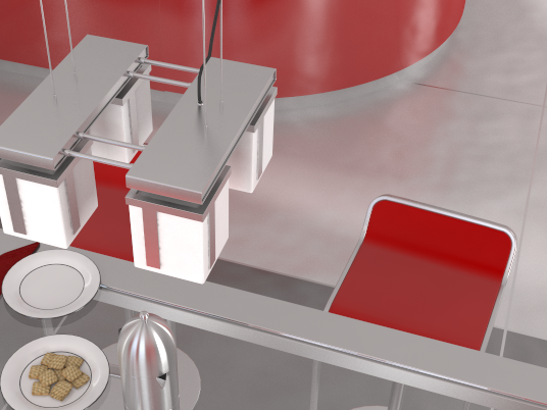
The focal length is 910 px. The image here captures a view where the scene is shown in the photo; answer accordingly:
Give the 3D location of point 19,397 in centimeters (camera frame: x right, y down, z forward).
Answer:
(-49, 37, 172)

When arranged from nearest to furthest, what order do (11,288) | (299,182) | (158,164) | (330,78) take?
(158,164) → (11,288) → (299,182) → (330,78)

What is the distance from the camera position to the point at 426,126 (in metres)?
4.23

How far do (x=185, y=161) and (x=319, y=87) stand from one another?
124 inches

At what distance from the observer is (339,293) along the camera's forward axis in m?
2.34

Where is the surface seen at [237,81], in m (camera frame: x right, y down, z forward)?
(-0.05, -0.17, 1.27)

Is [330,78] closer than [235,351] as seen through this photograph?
No

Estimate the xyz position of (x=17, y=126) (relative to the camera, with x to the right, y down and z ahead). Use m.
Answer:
(-0.34, -0.10, 1.17)

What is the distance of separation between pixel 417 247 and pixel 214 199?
4.64 feet

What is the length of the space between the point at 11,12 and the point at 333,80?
1550mm

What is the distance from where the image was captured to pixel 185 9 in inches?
155

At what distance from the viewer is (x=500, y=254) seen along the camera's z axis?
2.40 metres

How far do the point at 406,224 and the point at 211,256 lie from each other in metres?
1.36

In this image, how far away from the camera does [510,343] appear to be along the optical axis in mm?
3228

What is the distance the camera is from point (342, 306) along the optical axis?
7.58 feet

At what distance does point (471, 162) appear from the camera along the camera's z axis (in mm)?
4030

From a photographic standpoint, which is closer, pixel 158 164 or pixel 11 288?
pixel 158 164

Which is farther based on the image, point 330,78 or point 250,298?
point 330,78

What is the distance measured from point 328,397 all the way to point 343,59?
8.65 ft

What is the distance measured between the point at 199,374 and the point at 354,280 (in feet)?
2.31

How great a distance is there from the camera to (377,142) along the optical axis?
412 centimetres

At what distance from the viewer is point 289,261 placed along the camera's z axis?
138 inches

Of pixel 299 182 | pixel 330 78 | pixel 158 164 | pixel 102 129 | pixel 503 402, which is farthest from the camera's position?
pixel 330 78
